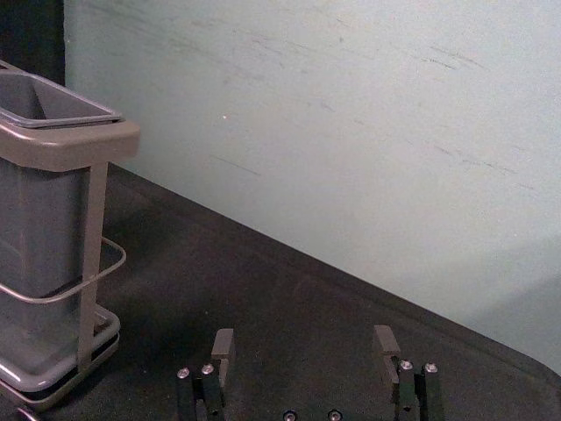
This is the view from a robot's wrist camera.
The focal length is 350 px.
viewer distance to the spot at (88, 274): 7.0 inches
the spot at (411, 254) to the spot at (181, 67) straight line: 24.0 inches
depth at the spot at (137, 287): 11.9 inches
range to the spot at (181, 168): 31.5 inches
the spot at (411, 254) distance to camera: 27.5 inches
less depth (the spot at (535, 202) vs the spot at (242, 226)): The spot at (242, 226)
depth of the spot at (181, 67): 28.0 inches
point-to-point distance the spot at (181, 168)–the spot at (242, 226): 17.0 inches
